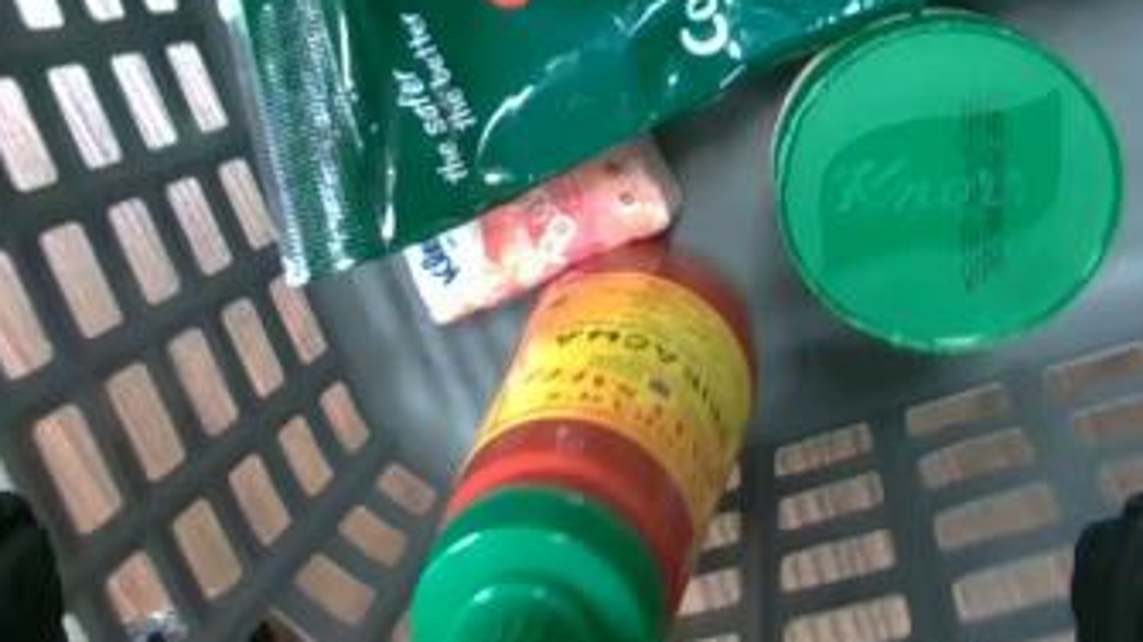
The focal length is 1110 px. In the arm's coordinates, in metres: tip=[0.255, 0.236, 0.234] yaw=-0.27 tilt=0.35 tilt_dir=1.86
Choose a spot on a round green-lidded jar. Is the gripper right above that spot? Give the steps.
Round green-lidded jar: at (946, 186)
Where the gripper would land: (731, 163)
Offset right in the image ≈ 0.047 m
Offset up in the image ≈ 0.011 m (measured parallel to the ground, though from here the point appears below the landing spot)
Image right, in the arm's axes = (cos(yaw), sin(yaw)) = (cos(-0.27), sin(-0.27)) = (0.964, -0.267)
Image up, in the arm's axes = (-sin(yaw), cos(yaw)) = (0.267, 0.964)
Move = offset right × image right + offset up × image up = 0.047 × (0.964, -0.267) + 0.011 × (0.267, 0.964) = (0.048, -0.002) m
Goal = tip + move = (0.255, 0.236) + (0.048, -0.002) = (0.303, 0.234) m
Distance to move = √(0.048² + (-0.002)²) = 0.048 m
Lined up (within 0.02 m)? 0.048 ≥ 0.02, so no
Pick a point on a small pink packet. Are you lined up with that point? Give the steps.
Small pink packet: at (530, 240)
Where the gripper would land: (731, 163)
Offset right in the image ≈ -0.051 m
Offset up in the image ≈ -0.019 m
Image right, in the arm's axes = (cos(yaw), sin(yaw)) = (cos(-0.27), sin(-0.27)) = (0.964, -0.267)
Image up, in the arm's axes = (-sin(yaw), cos(yaw)) = (0.267, 0.964)
Move = offset right × image right + offset up × image up = -0.051 × (0.964, -0.267) + (-0.019) × (0.267, 0.964) = (-0.054, -0.005) m
Goal = tip + move = (0.255, 0.236) + (-0.054, -0.005) = (0.201, 0.231) m
Distance to move = √((-0.054)² + (-0.005)²) = 0.054 m
Lined up (within 0.02 m)? 0.054 ≥ 0.02, so no
